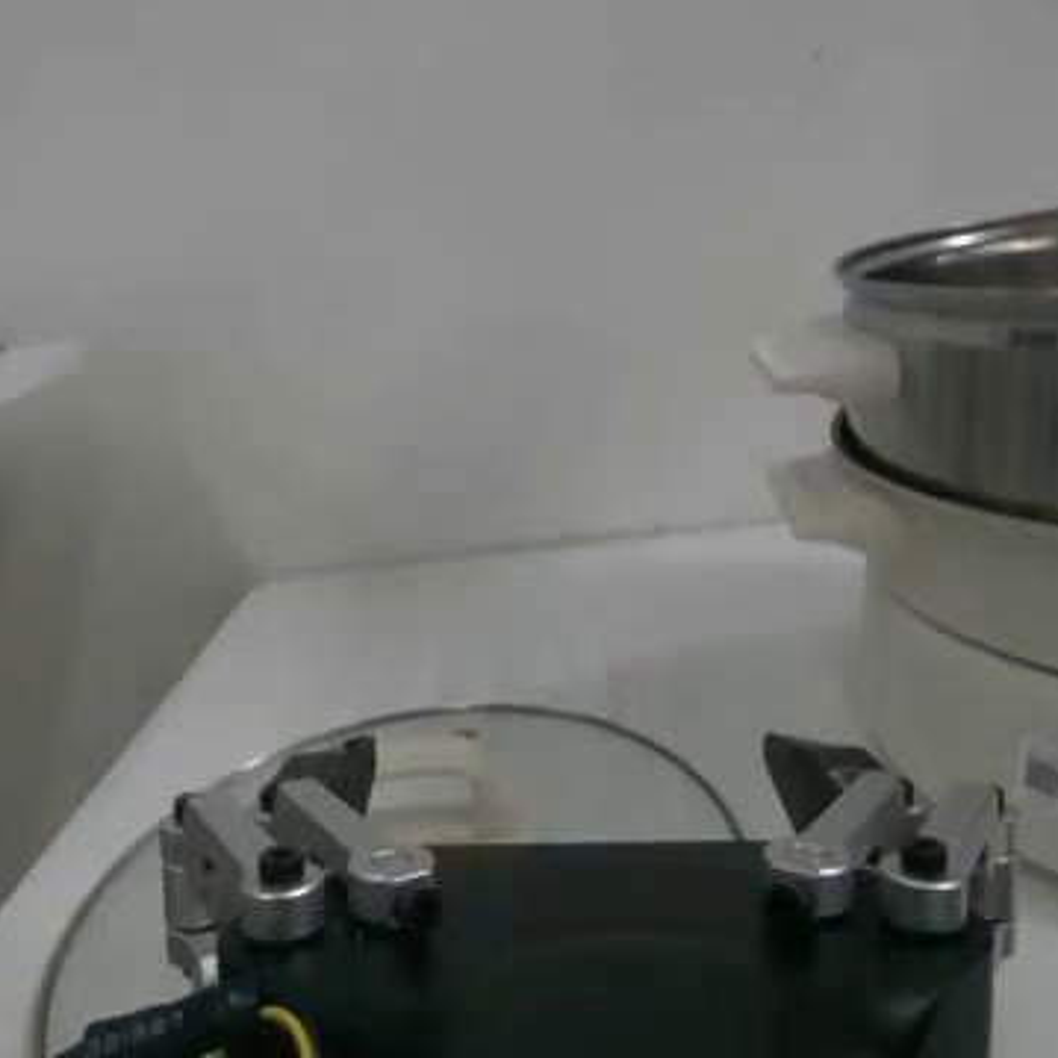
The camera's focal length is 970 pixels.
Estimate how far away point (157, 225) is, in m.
0.683
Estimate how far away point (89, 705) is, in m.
0.816
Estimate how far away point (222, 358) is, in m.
0.713
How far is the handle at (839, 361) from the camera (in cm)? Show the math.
Actual size ~ 5.4 cm
Endpoints: (755, 361), (897, 361)
Size in the image = 897 - 755 = 142 px
Depth = focal length * actual size / size in the image = 970 * 5.4 / 142 = 36.9 cm
